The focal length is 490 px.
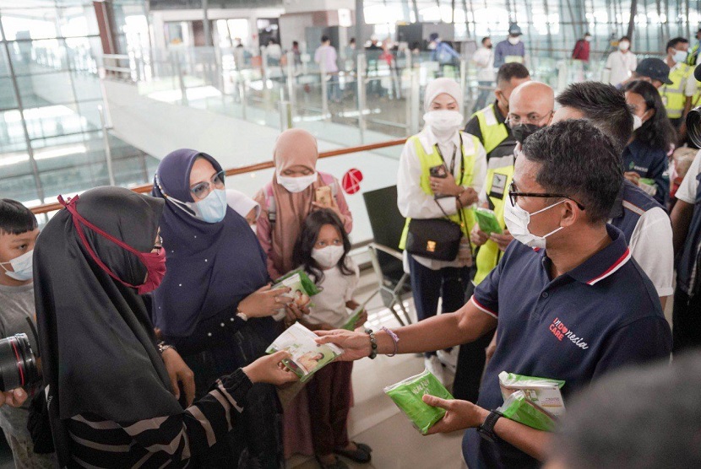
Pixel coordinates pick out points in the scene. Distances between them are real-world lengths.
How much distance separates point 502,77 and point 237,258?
7.41 feet

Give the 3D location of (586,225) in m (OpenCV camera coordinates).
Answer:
(0.60, -0.02, 1.25)

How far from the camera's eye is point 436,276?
9.79 ft

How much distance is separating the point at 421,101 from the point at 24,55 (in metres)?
9.49

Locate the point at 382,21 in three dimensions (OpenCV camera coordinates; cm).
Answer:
(131, -883, 2045)

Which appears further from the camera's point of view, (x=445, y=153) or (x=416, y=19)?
(x=416, y=19)

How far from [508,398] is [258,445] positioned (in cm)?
120

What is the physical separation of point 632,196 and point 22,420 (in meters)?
2.29

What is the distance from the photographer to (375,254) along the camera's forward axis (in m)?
3.43

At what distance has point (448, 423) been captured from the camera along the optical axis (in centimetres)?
135

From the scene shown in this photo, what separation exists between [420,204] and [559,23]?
21931 millimetres

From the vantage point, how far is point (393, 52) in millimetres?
9031

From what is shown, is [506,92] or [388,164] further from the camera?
[388,164]

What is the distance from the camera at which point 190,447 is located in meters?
1.41

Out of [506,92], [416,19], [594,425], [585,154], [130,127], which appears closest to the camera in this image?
[594,425]

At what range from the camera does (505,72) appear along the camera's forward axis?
3.33m

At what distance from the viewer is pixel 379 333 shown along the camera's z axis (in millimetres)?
1733

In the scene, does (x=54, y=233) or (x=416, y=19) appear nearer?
(x=54, y=233)

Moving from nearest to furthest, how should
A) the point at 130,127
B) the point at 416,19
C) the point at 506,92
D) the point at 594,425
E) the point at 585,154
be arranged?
1. the point at 594,425
2. the point at 585,154
3. the point at 506,92
4. the point at 130,127
5. the point at 416,19

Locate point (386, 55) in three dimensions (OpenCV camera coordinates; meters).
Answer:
(0.62, -3.08, 8.48)

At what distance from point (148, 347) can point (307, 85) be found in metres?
6.85

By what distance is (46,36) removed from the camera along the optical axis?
11.2 m

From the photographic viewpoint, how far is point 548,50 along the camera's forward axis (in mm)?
18344
